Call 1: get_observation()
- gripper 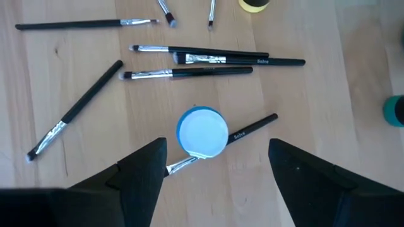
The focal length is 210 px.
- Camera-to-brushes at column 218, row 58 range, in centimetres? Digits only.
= 20.9
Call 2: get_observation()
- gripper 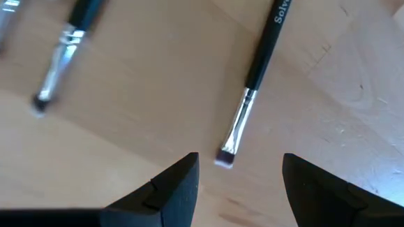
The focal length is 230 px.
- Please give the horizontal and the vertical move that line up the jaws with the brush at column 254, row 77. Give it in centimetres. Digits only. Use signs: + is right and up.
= (+0.6, +3.7)
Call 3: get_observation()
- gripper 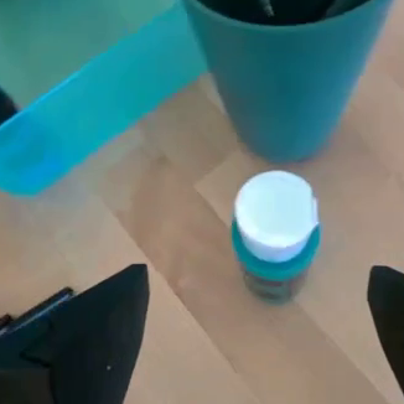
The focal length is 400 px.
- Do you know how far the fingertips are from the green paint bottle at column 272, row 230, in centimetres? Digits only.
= 2.4
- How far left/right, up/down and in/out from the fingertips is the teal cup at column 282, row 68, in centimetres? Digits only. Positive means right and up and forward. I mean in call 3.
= (+1.0, +5.4, +5.9)
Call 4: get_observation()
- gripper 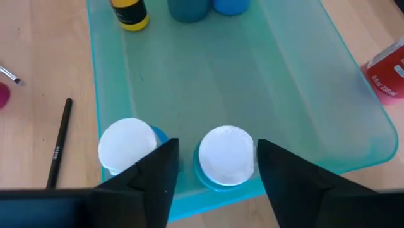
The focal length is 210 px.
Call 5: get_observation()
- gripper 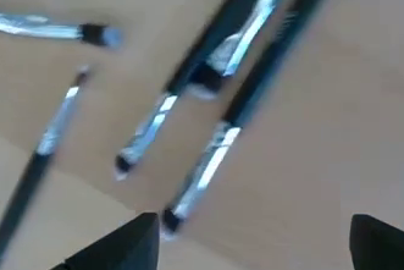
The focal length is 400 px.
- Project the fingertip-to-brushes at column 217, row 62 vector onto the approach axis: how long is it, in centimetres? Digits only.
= 4.7
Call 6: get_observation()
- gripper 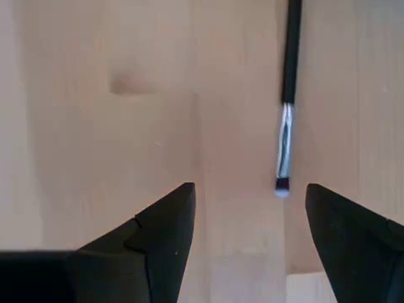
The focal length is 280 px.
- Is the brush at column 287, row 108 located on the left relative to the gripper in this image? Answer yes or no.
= no
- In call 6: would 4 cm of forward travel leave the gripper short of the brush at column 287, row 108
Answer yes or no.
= yes
